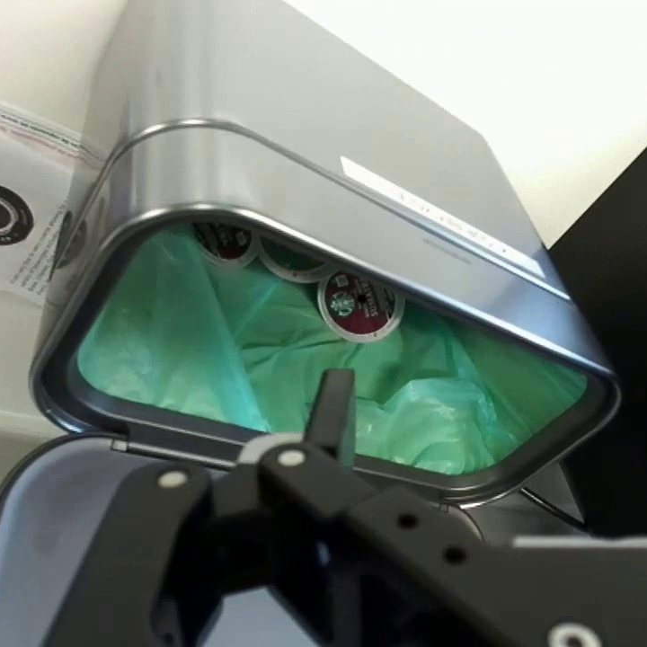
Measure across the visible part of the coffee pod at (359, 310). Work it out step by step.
Physical size ≈ 4.9 cm
Edges: (317, 292), (397, 327)
Size in pixels = sqrt((397 - 317)^2 + (327 - 292)^2) = 87 px
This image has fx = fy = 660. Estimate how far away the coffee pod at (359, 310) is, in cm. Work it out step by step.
Depth = focal length * physical size / size in pixels = 660 * 4.9 / 87 = 37.2 cm
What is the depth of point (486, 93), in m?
0.42
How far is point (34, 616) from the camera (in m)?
0.21
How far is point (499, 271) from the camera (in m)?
0.29
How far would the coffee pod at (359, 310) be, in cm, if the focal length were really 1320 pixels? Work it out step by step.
Depth = focal length * physical size / size in pixels = 1320 * 4.9 / 87 = 74.3 cm
